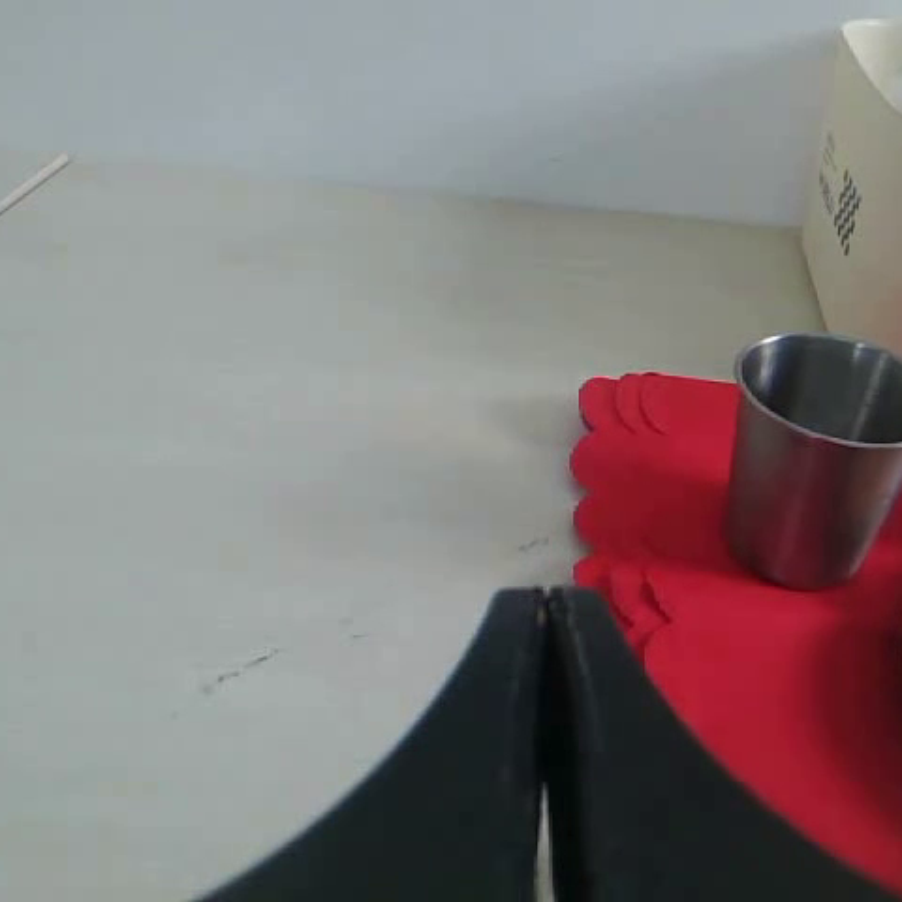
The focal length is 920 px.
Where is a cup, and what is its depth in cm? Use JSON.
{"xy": [824, 457], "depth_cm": 31.9}
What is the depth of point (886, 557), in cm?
38.5
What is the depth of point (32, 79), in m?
0.649
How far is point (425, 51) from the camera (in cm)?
61.5
